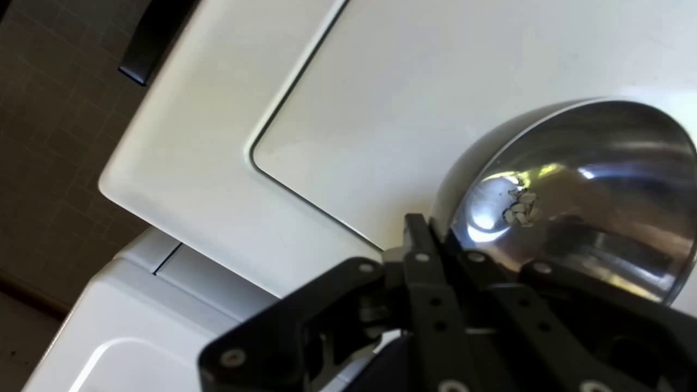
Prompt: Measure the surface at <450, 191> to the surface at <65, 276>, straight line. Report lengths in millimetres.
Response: around 1643 millimeters

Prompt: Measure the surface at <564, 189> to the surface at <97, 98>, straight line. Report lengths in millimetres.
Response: around 1380 millimeters

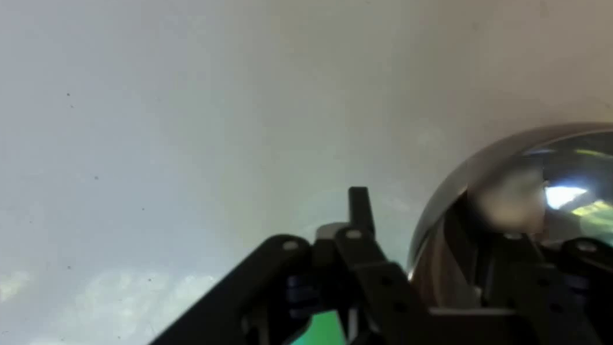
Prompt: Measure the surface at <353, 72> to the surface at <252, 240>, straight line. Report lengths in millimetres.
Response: around 96 millimeters

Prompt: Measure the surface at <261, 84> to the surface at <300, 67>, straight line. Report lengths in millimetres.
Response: around 19 millimeters

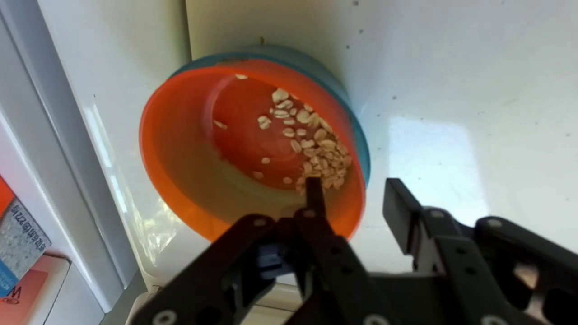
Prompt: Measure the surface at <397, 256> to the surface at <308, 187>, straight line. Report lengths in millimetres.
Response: around 163 millimeters

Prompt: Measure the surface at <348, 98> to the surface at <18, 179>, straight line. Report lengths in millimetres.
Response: around 301 millimeters

